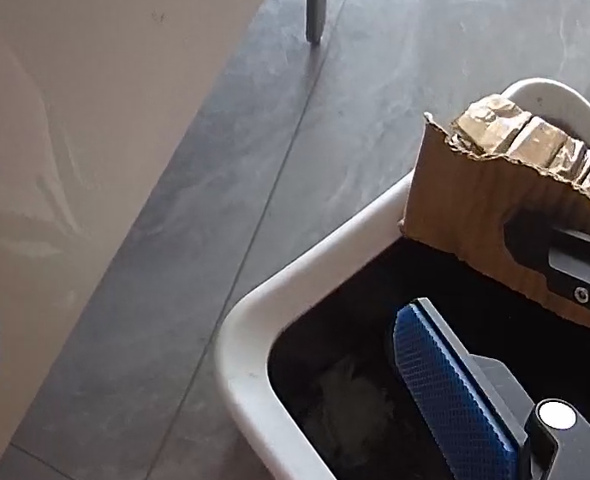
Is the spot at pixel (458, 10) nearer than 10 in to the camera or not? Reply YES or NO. NO.
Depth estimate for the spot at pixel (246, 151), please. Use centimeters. 53.6 cm.
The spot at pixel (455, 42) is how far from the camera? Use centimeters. 59.7 cm.
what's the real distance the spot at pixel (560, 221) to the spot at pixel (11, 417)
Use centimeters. 28.2 cm.
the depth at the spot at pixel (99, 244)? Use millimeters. 285 mm.
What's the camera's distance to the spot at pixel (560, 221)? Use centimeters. 14.7 cm.
